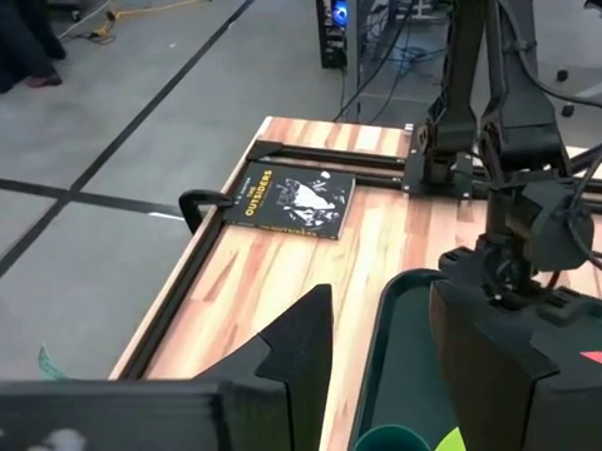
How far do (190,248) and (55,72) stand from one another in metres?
3.19

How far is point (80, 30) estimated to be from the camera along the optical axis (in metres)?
3.77

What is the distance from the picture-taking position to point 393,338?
563 millimetres

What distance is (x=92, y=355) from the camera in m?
1.63

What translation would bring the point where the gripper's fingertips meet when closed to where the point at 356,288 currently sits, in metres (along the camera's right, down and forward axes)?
(0.067, 0.078, 0.520)

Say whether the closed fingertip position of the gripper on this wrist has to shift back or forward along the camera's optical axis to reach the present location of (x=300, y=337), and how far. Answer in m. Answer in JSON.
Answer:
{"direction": "back", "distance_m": 0.036}

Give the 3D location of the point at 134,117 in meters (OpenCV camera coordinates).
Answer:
(-1.068, -0.704, 2.755)

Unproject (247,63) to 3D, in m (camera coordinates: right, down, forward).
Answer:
(-0.391, -1.220, 3.112)

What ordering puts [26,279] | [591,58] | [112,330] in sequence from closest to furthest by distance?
[112,330], [26,279], [591,58]

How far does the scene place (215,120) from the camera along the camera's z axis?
103.56 inches

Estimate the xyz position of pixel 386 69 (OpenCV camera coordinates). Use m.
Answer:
(0.604, -1.091, 2.795)

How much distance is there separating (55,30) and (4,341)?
3132mm

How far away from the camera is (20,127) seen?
2.82 m

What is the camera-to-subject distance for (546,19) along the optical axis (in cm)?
301.2

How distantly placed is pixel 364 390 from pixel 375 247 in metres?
0.24

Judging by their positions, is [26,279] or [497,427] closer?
[497,427]

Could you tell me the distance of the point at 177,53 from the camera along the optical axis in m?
3.33

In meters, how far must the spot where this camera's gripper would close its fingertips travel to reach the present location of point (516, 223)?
0.34

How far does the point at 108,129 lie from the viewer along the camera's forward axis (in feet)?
8.83

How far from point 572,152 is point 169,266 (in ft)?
5.31

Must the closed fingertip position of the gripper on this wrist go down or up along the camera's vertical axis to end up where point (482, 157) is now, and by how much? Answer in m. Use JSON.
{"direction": "up", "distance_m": 0.098}

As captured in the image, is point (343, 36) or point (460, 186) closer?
point (460, 186)

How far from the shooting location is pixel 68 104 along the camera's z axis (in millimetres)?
2948

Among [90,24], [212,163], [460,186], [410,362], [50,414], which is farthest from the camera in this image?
[90,24]

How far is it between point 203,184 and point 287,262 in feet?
5.41

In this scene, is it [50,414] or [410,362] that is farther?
[410,362]

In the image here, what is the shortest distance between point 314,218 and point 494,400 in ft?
2.13
